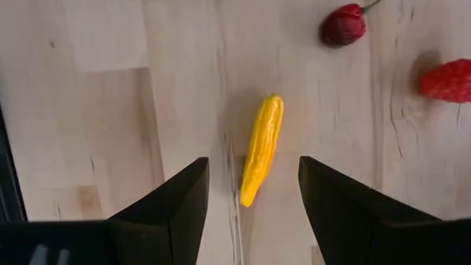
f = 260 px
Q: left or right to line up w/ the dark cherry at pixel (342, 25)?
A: right
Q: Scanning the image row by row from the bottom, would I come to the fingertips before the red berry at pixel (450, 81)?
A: yep
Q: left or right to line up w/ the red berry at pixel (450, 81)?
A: right
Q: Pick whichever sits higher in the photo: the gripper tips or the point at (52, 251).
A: the gripper tips
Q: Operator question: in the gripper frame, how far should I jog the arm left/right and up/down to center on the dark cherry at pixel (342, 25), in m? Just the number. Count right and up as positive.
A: (0.043, 0.057)
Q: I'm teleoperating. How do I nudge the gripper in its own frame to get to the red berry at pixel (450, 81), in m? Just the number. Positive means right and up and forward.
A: (0.100, 0.031, 0.032)
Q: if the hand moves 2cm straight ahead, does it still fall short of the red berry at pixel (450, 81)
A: yep
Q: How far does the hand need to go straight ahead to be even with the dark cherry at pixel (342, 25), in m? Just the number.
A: 0.038
